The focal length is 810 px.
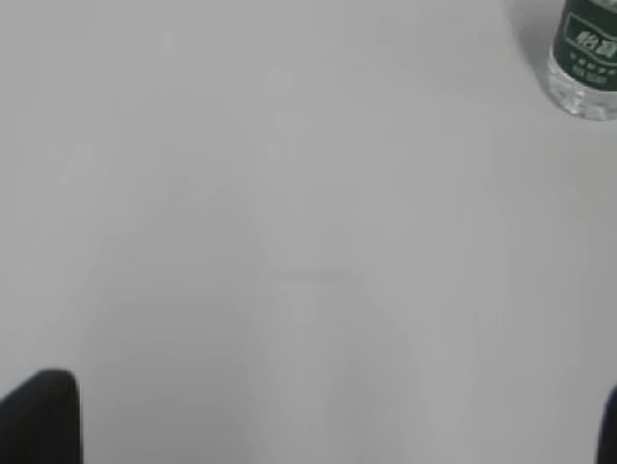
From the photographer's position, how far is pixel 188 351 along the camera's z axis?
399 millimetres

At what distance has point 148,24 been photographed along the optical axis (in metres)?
0.559

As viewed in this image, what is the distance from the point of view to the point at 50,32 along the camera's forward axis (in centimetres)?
55.8

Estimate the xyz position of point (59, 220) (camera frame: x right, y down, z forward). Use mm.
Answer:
(-137, -7, 456)

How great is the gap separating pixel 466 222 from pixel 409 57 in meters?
0.139

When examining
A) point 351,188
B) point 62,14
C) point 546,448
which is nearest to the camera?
point 546,448

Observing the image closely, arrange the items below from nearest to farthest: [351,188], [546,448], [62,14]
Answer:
1. [546,448]
2. [351,188]
3. [62,14]

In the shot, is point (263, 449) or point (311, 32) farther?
point (311, 32)

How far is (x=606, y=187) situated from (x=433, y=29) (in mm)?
165

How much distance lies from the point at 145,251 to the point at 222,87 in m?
0.132

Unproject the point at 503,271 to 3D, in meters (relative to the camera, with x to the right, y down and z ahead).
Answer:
(0.100, 0.020, 0.416)

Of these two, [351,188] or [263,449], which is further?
[351,188]

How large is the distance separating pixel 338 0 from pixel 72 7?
0.186 m

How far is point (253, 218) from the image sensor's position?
1.469 ft

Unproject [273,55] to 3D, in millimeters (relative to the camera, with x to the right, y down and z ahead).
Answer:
(-23, -115, 531)

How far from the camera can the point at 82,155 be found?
1.593 feet

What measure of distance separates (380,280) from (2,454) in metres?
0.333

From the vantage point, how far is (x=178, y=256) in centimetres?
43.5

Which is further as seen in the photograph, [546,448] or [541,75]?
[541,75]

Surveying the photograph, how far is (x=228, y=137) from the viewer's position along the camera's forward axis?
0.488 m

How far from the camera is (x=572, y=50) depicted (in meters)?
0.451

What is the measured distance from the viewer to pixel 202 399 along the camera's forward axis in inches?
15.09

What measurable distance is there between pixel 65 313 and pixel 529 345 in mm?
230
